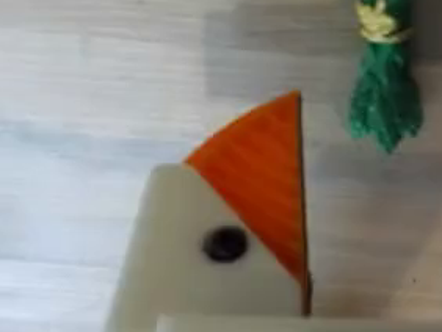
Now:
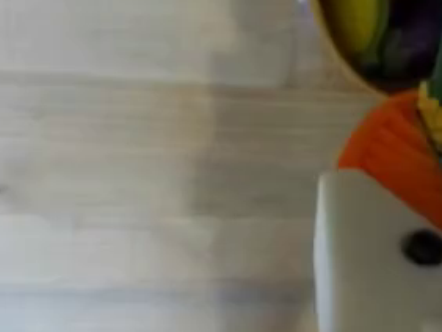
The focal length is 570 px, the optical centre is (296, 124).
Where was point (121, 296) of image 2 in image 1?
[144, 155]
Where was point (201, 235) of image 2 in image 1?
[254, 79]
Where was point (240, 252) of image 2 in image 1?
[309, 107]
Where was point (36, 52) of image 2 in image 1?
out of view
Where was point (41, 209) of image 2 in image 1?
[27, 25]
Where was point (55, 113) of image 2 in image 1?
out of view
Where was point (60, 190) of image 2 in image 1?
out of view
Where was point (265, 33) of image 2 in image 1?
out of view
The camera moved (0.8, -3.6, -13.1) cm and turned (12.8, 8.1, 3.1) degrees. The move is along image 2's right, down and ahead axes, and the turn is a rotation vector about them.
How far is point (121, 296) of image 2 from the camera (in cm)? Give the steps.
In image 1: (144, 155)
Lens distortion: small
Corrected for the turn = (144, 155) rotated by (-12.8, -8.1, -3.1) degrees = (51, 303)
Shift in x = 51 − 121 = -70 px
Pixels from centre = 51 − 296 = -245 px
Depth = (focal length × move right − pixels from centre × move ahead) ÷ shift = (570 × 0.8 − (-245) × (-13.1)) ÷ (-70) = (456 − 3209.5) ÷ (-70) = -2753.5 ÷ (-70) = 39.3 cm
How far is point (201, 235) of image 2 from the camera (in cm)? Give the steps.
In image 1: (254, 79)
Lens distortion: small
Corrected for the turn = (254, 79) rotated by (-12.8, -8.1, -3.1) degrees = (172, 212)
Shift in x = 172 − 201 = -29 px
Pixels from centre = 172 − 296 = -124 px
Depth = (focal length × move right − pixels from centre × move ahead) ÷ shift = (570 × 0.8 − (-124) × (-13.1)) ÷ (-29) = (456 − 1624.4) ÷ (-29) = -1168.4 ÷ (-29) = 40.3 cm
